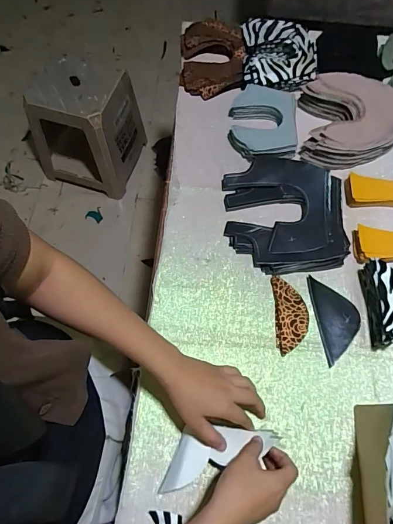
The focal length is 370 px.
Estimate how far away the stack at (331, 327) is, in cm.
55.7
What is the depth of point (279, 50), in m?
0.720
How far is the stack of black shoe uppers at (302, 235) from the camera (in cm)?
61.4
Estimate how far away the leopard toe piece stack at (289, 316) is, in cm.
55.6
